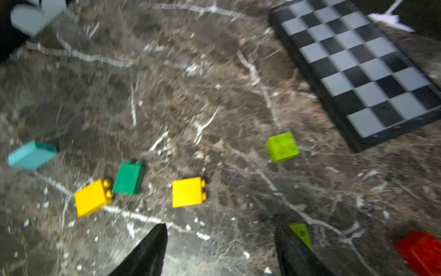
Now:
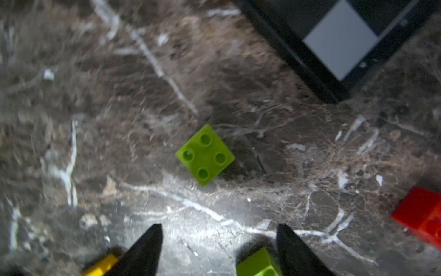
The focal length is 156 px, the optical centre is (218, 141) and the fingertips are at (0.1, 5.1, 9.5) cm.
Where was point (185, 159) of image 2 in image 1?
[273, 141]
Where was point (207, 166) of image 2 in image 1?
[285, 150]
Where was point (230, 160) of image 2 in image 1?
[297, 152]
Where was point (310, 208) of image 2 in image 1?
[335, 210]
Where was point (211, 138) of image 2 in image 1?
[290, 137]
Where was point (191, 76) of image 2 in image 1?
[283, 113]
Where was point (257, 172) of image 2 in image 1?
[305, 173]
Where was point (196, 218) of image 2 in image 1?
[259, 182]
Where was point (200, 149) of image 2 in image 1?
[283, 139]
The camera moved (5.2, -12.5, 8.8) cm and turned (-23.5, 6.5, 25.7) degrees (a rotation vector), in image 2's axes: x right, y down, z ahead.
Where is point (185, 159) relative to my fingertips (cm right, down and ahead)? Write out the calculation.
Match in image 1: (273, 141)
Lens distortion: small
Corrected for the turn = (273, 141) rotated by (23.5, -6.5, -25.7) degrees = (238, 53)
Parallax in y = 53 - 159 = -106 px
Pixels from centre = 53 - 141 = -88 px
Depth = (focal length × move down - pixels from centre × move ahead) / parallax = (156 × (-12.5) - (-88) × 8.8) / (-106) = (-1950 - (-774.4)) / (-106) = -1175.6 / (-106) = 11.1 cm
Right of the camera = (x - centre x) × depth / focal length = (185 - 218) × 11.1 / 156 = -2.3 cm
Down from the camera = (y - centre y) × depth / focal length = (159 - 141) × 11.1 / 156 = 1.3 cm
Offset = (right, down, depth) - fingertips = (-2.3, 1.3, 11.1) - (0.1, 5.1, 9.5) = (-2.4, -3.8, 1.6) cm
If I closed now, would that point be between the fingertips? no
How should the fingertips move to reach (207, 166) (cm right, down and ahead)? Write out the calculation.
Match in image 1: (285, 150)
Lens distortion: small
Corrected for the turn = (285, 150) rotated by (23.5, -6.5, -25.7) degrees = (253, 58)
Parallax in y = 58 - 166 = -108 px
Pixels from centre = 58 - 141 = -83 px
Depth = (focal length × move down - pixels from centre × move ahead) / parallax = (156 × (-12.5) - (-83) × 8.8) / (-108) = (-1950 - (-730.4)) / (-108) = -1219.6 / (-108) = 11.3 cm
Right of the camera = (x - centre x) × depth / focal length = (207 - 218) × 11.3 / 156 = -0.8 cm
Down from the camera = (y - centre y) × depth / focal length = (166 - 141) × 11.3 / 156 = 1.8 cm
Offset = (right, down, depth) - fingertips = (-0.8, 1.8, 11.3) - (0.1, 5.1, 9.5) = (-0.9, -3.3, 1.8) cm
If I closed now, would that point be between the fingertips? no
